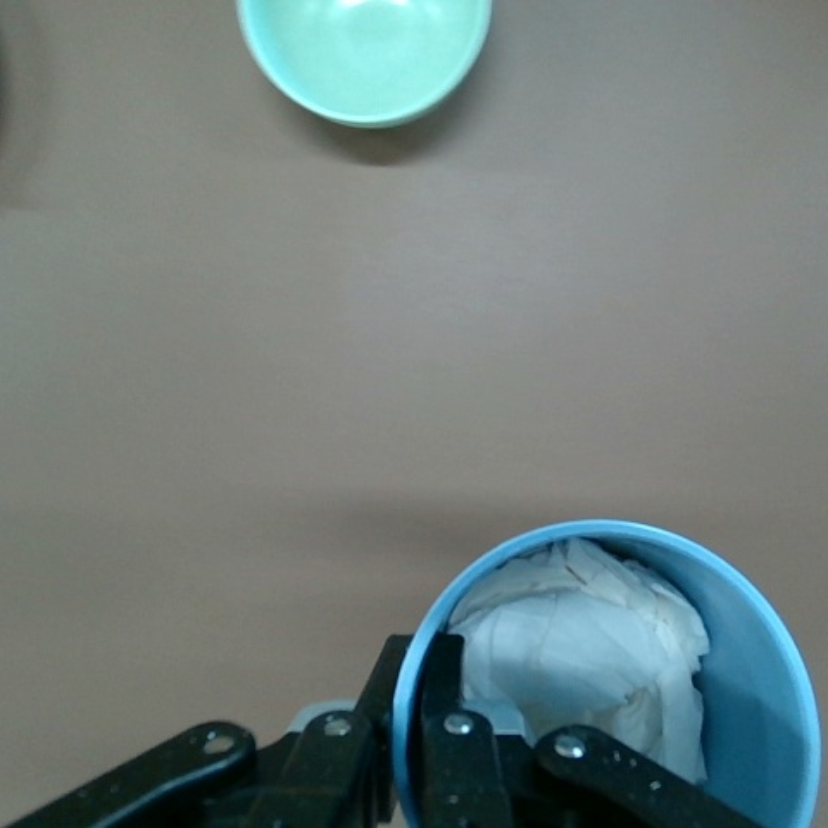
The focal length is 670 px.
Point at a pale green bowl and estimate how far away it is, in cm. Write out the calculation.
Pixel: (373, 64)
Endpoints: (257, 63), (473, 63)
Size in pixels = 473 - 257 = 216 px
True size ≈ 11.8 cm
Distance from the camera = focal length · true size / size in pixels = 670 · 11.8 / 216 = 36.6 cm
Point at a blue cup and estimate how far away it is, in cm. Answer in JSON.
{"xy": [759, 740], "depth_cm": 14.4}
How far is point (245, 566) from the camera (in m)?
0.44
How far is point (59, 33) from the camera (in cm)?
41.2
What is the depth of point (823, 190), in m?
0.42
